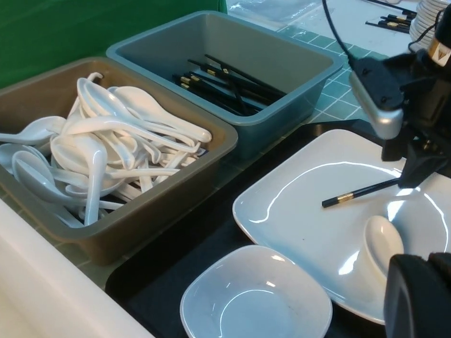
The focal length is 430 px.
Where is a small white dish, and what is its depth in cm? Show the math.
Pixel: (254, 302)
Opposite edges: (183, 294), (326, 294)
Size in pixels = 326 − 183 = 143 px
Physical size ≈ 13.4 cm
Depth = focal length × physical size / size in pixels = 430 × 13.4 / 143 = 40.3 cm
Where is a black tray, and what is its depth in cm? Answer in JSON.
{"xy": [148, 284], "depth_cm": 44.5}
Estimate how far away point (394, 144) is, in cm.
47.7
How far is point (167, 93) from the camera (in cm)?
56.1
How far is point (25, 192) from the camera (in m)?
0.428
